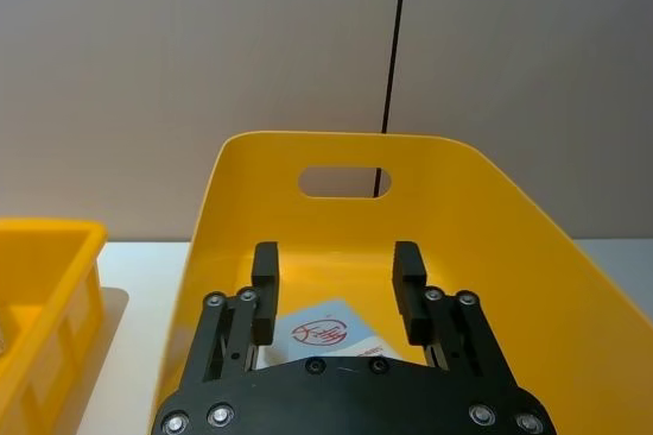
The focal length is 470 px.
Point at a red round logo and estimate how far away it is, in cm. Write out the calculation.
Location: (319, 333)
Endpoints: (292, 332), (346, 332)
Size in the image = 346 - 292 = 54 px
Real size ≈ 3.9 cm
Distance = focal length · real size / size in the image = 470 · 3.9 / 54 = 33.9 cm
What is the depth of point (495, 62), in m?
0.393
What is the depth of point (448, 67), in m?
0.391
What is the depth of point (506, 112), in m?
0.414
